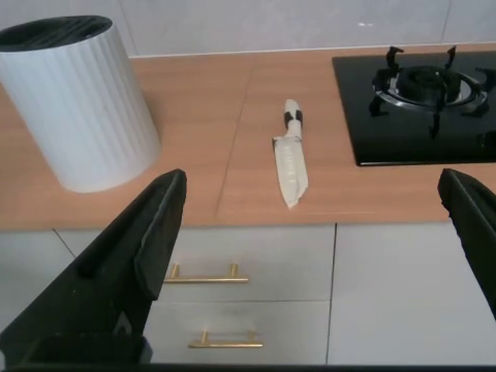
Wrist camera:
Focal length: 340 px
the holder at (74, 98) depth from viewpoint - 38.8 cm
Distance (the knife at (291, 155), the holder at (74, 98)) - 28.0 cm
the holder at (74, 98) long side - 23.2 cm
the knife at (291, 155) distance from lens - 49.5 cm
